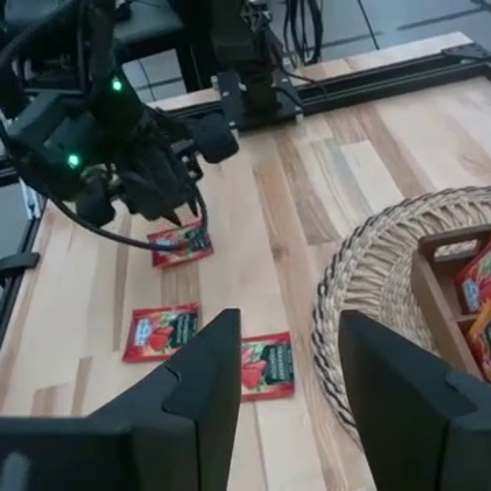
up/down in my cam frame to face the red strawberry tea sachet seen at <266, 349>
down
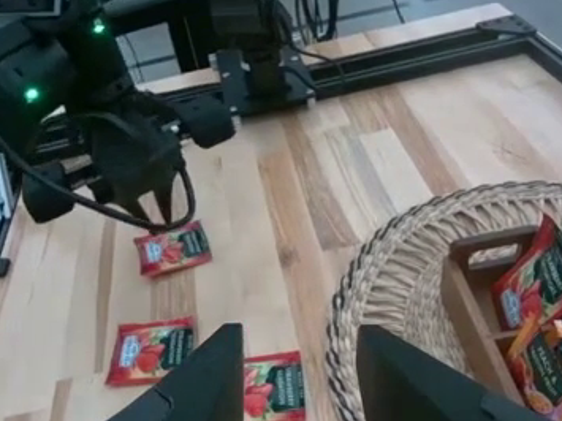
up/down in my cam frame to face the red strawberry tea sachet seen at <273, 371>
down
